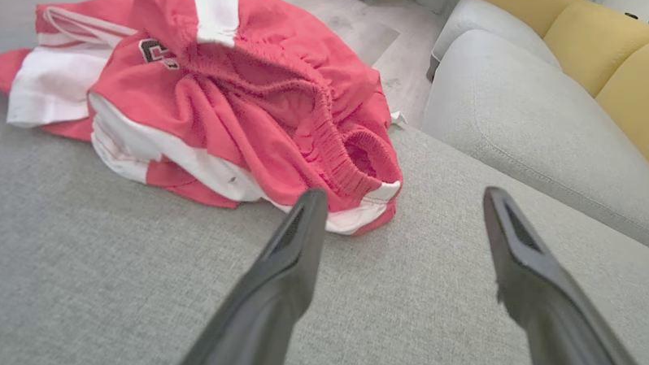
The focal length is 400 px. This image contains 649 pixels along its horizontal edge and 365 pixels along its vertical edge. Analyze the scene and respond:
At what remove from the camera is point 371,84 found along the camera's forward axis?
31.3 cm

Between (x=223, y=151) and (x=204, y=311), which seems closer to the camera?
(x=204, y=311)

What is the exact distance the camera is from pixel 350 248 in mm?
251

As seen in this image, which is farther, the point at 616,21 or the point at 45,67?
the point at 616,21

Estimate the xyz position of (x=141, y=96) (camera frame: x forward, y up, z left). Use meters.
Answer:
(0.229, 0.046, 0.095)

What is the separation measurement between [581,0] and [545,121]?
2.22 meters

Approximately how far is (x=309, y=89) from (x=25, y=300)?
17.2cm

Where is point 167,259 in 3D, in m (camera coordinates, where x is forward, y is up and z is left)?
(0.212, -0.038, 0.075)

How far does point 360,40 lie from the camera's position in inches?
73.58

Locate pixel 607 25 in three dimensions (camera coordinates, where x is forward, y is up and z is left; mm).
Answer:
(1579, 725, -1290)

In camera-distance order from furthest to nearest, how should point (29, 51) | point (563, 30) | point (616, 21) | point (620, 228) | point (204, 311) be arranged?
point (563, 30) > point (616, 21) > point (620, 228) > point (29, 51) > point (204, 311)

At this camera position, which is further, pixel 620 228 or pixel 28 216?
pixel 620 228

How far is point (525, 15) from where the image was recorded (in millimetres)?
2407

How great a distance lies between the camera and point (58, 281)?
191 mm

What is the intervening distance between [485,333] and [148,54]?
26.7 cm

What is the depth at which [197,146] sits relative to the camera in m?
0.23

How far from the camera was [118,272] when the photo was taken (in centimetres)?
20.1

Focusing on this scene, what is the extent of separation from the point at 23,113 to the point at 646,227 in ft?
2.60

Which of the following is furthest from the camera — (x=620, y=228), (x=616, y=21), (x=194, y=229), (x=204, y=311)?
(x=616, y=21)

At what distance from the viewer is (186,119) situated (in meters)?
0.23

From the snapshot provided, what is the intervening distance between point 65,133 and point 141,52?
6.3 centimetres

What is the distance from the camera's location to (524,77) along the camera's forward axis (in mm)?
945

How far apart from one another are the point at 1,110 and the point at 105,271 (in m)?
0.13
